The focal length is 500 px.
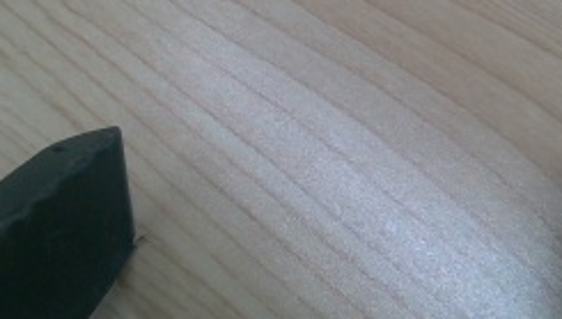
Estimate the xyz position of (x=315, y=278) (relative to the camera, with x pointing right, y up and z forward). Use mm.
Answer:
(7, -22, 95)

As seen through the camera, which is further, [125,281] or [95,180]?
[125,281]

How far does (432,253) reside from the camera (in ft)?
0.311

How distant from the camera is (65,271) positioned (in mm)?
71

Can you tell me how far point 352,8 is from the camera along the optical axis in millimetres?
117

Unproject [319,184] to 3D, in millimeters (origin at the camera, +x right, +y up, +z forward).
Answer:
(8, -5, 102)

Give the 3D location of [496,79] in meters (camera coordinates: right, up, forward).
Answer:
(0.048, 0.018, 0.106)

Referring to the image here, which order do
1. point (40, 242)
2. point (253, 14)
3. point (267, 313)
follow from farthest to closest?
point (253, 14) → point (267, 313) → point (40, 242)

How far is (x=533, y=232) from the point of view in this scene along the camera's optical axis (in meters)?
0.094

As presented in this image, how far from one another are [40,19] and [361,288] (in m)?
0.097

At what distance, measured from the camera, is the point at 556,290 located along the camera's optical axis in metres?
0.090

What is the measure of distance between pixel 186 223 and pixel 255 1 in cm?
5.6

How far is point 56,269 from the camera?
0.069m

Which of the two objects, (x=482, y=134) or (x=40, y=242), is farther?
(x=482, y=134)

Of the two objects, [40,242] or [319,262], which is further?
[319,262]

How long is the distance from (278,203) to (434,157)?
0.033 metres

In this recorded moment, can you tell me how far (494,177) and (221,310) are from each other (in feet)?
0.194

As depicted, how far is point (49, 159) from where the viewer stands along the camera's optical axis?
0.075m

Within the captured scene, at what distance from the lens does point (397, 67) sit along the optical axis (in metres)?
0.110

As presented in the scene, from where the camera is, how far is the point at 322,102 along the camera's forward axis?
10.8 centimetres

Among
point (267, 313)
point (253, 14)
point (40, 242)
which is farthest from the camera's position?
point (253, 14)

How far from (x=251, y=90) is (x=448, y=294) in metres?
0.058

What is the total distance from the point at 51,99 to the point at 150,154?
2.7cm
